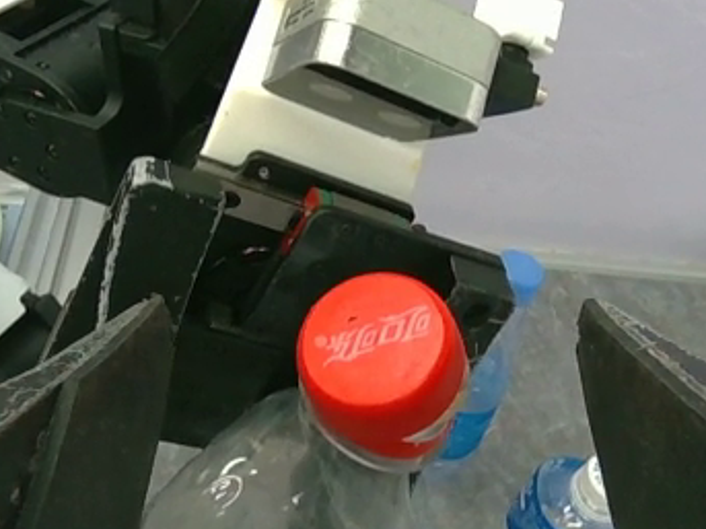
Q: In a depth map where nearer surfaces are rendered brighter, which of the red cap at (381, 353) or the blue-capped bottle at (486, 388) would appear darker?
A: The blue-capped bottle
Q: Suppose we store range-from-camera for the red cap at (381, 353) and the blue-capped bottle at (486, 388). Which gets the maximum of the two ranges, the red cap at (381, 353) or the blue-capped bottle at (486, 388)?
A: The blue-capped bottle
Q: Taking x to grow rightward, would the offset dx = x_centre - x_object for the blue-capped bottle at (486, 388) be positive or negative?
A: Negative
